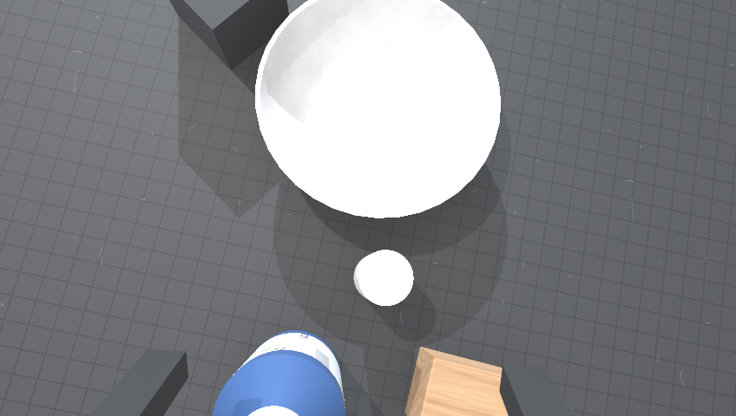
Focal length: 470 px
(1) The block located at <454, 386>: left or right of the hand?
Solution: right
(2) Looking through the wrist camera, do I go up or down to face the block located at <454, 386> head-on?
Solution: down
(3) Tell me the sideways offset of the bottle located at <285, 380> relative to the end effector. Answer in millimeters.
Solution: 28 left
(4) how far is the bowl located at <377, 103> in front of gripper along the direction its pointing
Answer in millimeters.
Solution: 206
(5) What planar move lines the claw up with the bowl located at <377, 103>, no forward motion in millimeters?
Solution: 9 right and 74 up
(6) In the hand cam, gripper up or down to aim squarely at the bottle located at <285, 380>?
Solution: down
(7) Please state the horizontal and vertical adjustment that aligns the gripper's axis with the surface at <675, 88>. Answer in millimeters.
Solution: 236 right and 84 up
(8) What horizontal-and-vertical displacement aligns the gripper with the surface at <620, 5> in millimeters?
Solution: 196 right and 146 up
